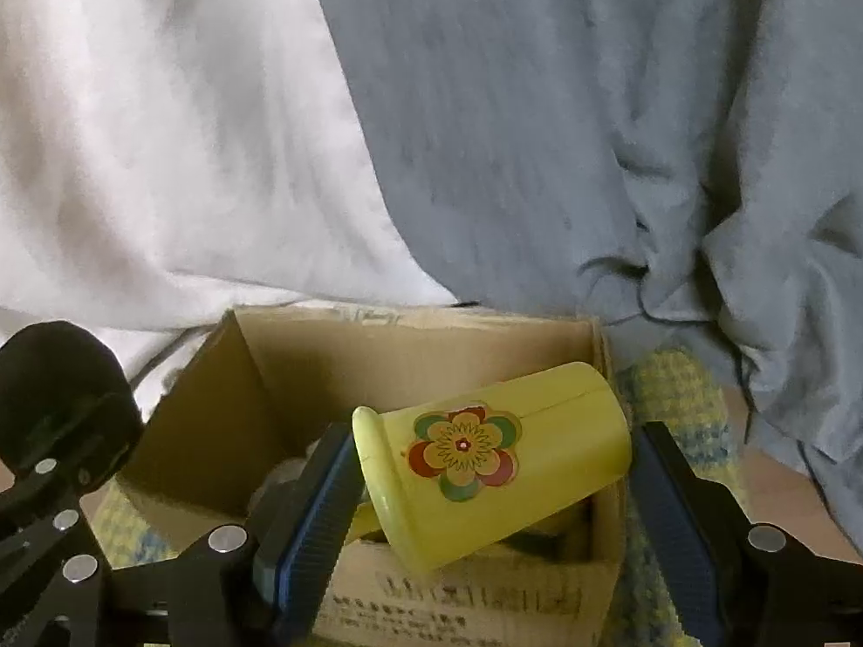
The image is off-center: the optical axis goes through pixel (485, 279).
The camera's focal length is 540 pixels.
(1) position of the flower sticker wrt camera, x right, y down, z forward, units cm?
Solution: (-0.6, 3.1, 10.3)
